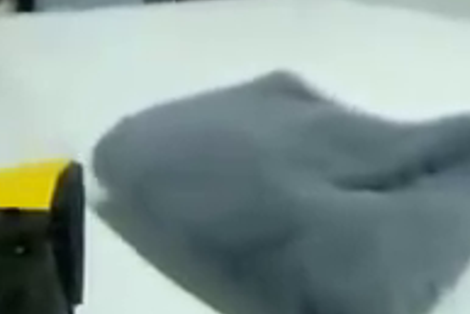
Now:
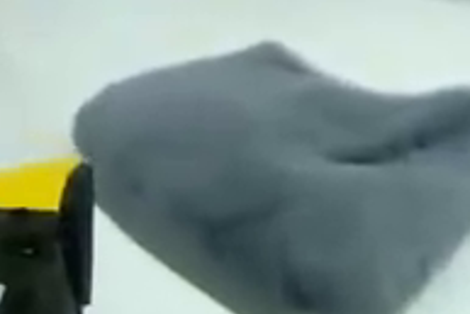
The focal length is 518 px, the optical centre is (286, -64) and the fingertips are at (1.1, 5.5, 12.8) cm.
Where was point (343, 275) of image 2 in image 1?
[356, 299]
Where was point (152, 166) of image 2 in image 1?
[168, 197]
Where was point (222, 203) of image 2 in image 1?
[238, 232]
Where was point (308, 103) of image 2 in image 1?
[317, 131]
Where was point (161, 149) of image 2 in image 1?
[177, 180]
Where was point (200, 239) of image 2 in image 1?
[220, 268]
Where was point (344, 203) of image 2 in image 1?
[356, 230]
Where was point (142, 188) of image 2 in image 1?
[160, 219]
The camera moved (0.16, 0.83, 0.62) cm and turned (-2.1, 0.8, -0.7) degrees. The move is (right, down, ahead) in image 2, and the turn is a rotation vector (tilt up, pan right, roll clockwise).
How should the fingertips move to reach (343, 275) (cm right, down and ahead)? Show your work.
Same point in image 1: (356, 299)
Lens distortion: too large to triangulate
Estimated depth ≈ 15.8 cm
Right of the camera ≈ 2.1 cm
Down from the camera ≈ 12.3 cm
Offset = (right, down, depth) - fingertips = (2.1, 12.3, 15.8) - (1.1, 5.5, 12.8) = (1.0, 6.8, 3.0) cm
Between the fingers? no
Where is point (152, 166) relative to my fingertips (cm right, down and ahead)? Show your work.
Same point in image 1: (168, 197)
Lens distortion: too large to triangulate
Estimated depth ≈ 21.7 cm
Right of the camera ≈ -6.2 cm
Down from the camera ≈ 10.6 cm
Offset = (right, down, depth) - fingertips = (-6.2, 10.6, 21.7) - (1.1, 5.5, 12.8) = (-7.3, 5.1, 8.9) cm
Between the fingers? no
